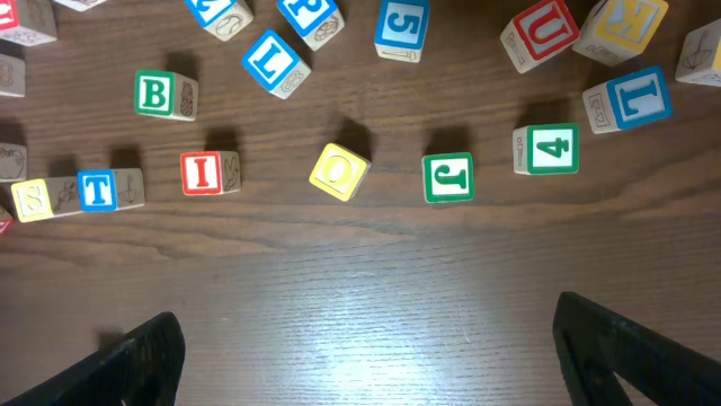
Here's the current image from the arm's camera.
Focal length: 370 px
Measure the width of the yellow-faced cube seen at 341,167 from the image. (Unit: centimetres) It measures about 3.1 centimetres.
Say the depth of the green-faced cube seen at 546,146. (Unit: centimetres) Around 22.1 centimetres.
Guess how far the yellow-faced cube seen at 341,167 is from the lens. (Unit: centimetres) 23.9 centimetres.
